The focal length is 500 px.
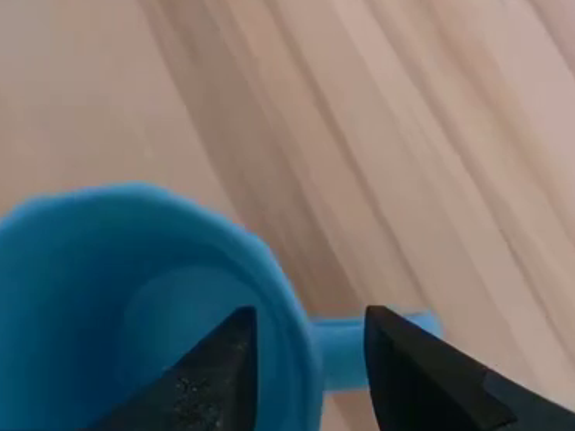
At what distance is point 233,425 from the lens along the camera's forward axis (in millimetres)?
72

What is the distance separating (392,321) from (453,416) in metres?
0.032

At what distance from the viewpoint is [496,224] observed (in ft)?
0.667

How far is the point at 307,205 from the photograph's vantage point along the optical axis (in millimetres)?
205

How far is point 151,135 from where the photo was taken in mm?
210

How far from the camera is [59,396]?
141 millimetres

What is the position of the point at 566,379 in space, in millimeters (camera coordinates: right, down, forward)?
(108, 63, 194)

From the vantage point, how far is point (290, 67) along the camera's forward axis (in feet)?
0.702

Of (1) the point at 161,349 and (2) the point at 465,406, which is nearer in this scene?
(2) the point at 465,406

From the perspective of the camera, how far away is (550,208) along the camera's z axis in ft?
0.670

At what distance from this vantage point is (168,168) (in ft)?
0.682

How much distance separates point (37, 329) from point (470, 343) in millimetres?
154

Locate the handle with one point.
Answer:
(344,355)

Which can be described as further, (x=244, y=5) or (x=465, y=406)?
(x=244, y=5)

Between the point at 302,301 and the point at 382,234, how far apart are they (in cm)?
4.1

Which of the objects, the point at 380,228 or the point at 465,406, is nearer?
the point at 465,406

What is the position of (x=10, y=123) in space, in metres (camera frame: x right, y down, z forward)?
(-0.119, -0.039, 0.212)

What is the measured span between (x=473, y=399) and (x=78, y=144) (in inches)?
7.52
